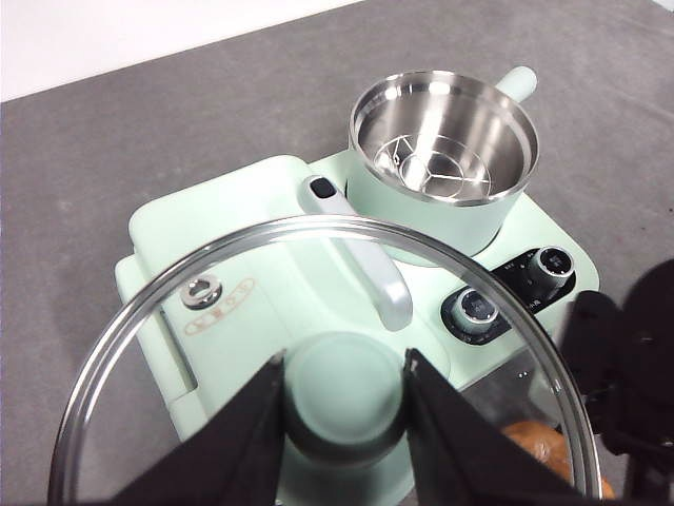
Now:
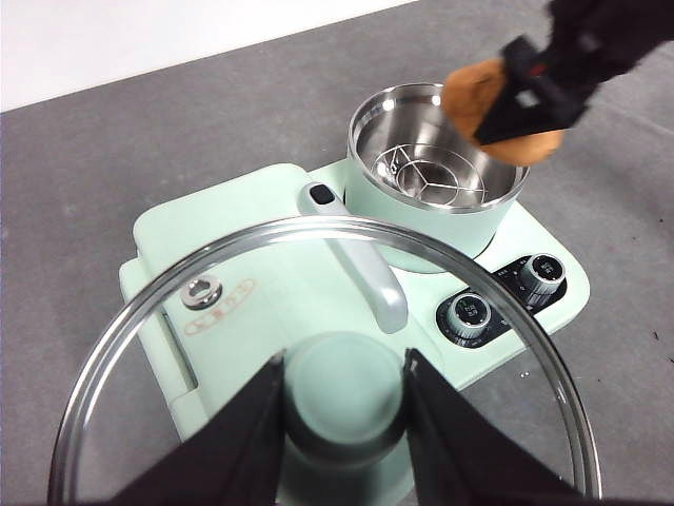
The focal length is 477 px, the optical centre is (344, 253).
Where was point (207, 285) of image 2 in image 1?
[207, 284]
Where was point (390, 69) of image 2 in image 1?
[391, 55]
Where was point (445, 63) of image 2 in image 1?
[449, 50]
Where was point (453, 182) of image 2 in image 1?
[458, 174]
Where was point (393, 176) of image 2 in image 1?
[396, 167]
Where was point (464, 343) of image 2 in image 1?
[470, 339]
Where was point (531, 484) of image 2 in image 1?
on the gripper
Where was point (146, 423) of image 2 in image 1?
[146, 423]
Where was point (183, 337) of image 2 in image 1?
[183, 337]
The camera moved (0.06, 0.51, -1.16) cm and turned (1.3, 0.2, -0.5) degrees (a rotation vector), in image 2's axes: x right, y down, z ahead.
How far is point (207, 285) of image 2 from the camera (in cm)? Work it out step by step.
Same point in image 1: (207, 284)
Lens distortion: small
Corrected for the turn = (207, 284) rotated by (-1.3, -0.2, 0.5) degrees = (205, 294)
Parallax in y = 294 - 285 = 9 px, too small to triangulate
Estimated depth ~ 37.5 cm
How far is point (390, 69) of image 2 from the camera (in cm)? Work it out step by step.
Same point in image 1: (391, 55)
Lens distortion: small
Corrected for the turn = (391, 55) rotated by (-1.3, -0.2, 0.5) degrees = (391, 68)
Parallax in x = 391 - 390 = 1 px, too small to triangulate
Estimated depth ~ 70.0 cm
